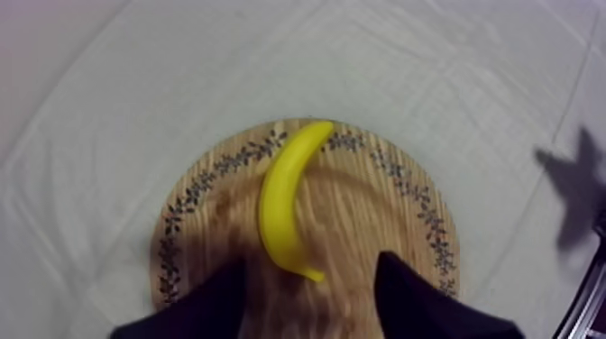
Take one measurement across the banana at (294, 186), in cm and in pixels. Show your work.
Actual size ≈ 13.5 cm
Edges: (289, 271), (298, 131)
Apparent size = √((298 − 289)² + (271 − 131)²) = 140 px
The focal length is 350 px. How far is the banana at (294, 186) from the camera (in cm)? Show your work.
Distance = focal length × actual size ÷ apparent size = 350 × 13.5 ÷ 140 = 33.8 cm
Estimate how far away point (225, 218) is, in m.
0.346
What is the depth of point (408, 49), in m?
0.382
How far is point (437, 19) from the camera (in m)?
0.388
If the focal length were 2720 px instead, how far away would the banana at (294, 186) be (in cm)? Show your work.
Distance = focal length × actual size ÷ apparent size = 2720 × 13.5 ÷ 140 = 262.3 cm
